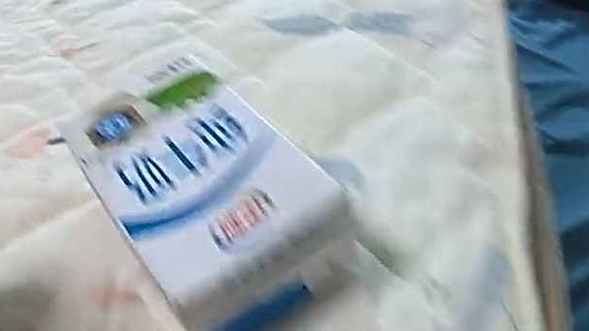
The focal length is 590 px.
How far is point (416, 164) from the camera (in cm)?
24.2
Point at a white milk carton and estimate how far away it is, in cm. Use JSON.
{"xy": [236, 220], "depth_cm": 17.8}
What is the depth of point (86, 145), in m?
0.21
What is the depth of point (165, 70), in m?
0.23
